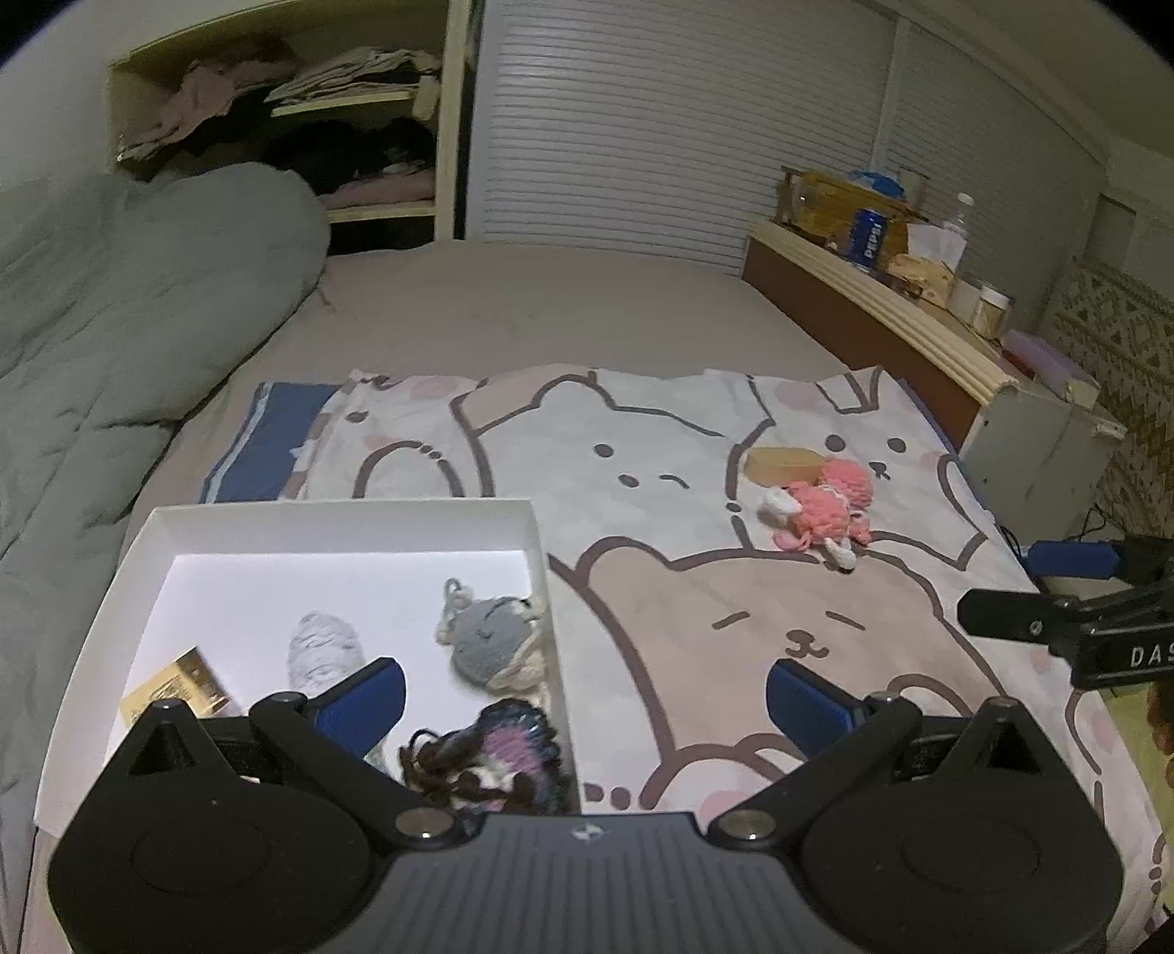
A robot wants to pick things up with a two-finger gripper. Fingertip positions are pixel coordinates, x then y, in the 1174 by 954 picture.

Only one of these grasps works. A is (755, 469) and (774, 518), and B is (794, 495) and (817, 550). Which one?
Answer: B

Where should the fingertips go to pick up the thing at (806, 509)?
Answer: [[761, 495], [847, 544]]

